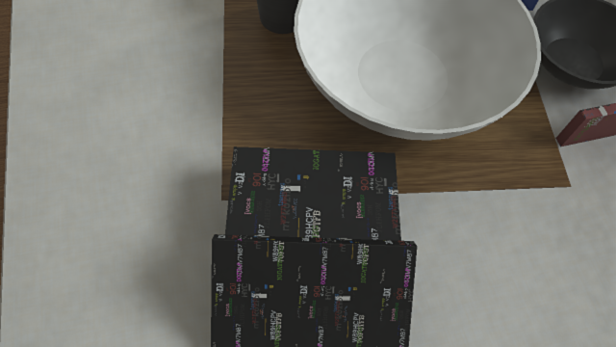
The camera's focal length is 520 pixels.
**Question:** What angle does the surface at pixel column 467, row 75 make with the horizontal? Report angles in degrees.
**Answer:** 31°

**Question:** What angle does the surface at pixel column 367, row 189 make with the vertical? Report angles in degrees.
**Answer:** 90°

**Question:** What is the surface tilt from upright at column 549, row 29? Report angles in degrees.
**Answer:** 43°

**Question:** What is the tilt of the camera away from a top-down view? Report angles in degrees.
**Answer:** 28°

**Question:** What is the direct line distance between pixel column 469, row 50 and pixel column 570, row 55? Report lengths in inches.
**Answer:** 4 inches

